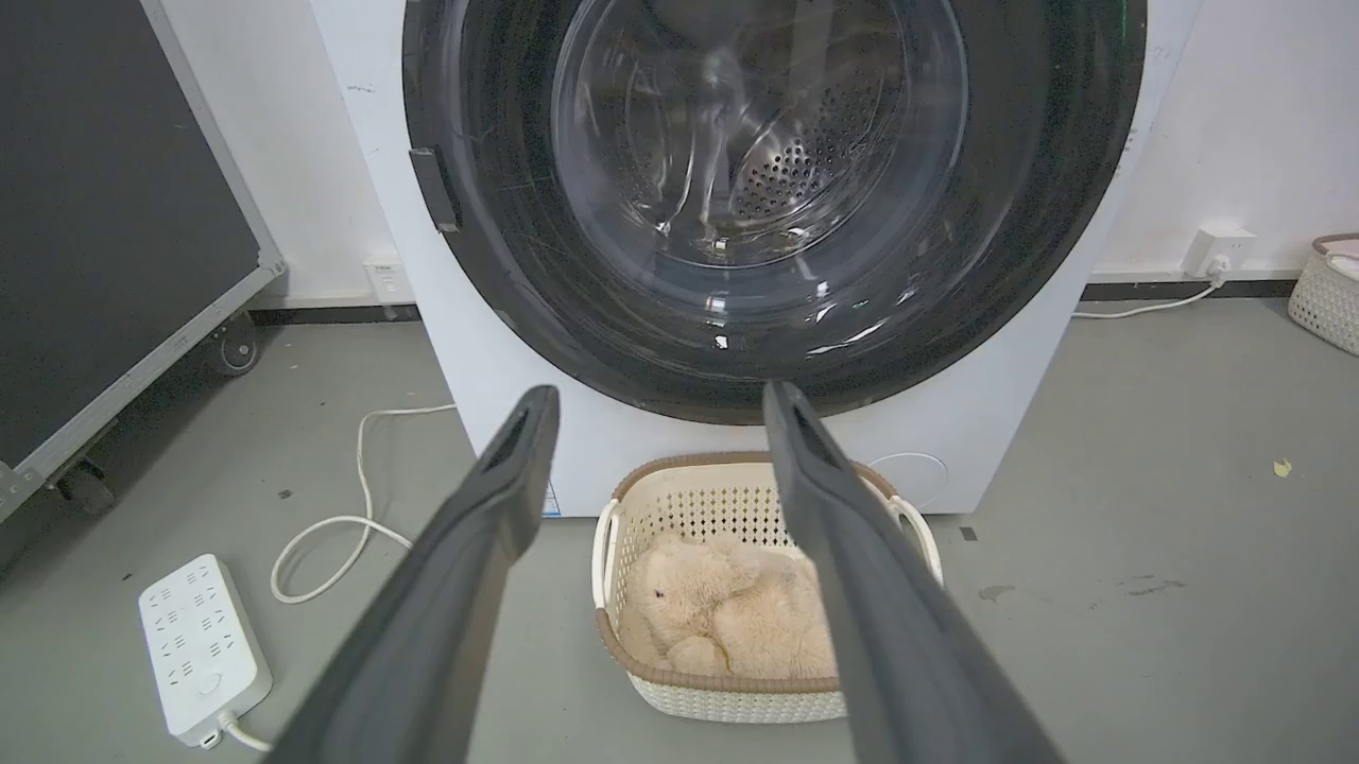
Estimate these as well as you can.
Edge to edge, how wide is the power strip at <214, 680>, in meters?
0.110 m.
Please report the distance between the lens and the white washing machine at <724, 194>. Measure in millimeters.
455 mm.
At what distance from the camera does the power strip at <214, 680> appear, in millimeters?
535 mm.
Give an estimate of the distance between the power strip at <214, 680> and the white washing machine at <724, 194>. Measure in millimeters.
732 mm.
